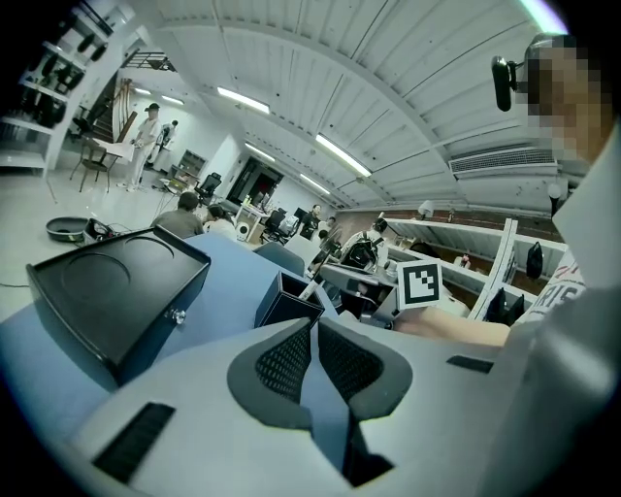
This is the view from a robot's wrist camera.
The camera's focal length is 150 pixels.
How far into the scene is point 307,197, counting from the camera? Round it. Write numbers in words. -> four hundred ninety-five centimetres
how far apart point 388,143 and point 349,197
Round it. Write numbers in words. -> three hundred one centimetres
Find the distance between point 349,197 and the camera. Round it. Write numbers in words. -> four hundred ninety-one centimetres
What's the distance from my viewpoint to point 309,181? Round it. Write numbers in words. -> four hundred seventy-one centimetres
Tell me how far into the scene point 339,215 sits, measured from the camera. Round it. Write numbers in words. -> five hundred twenty-seven centimetres
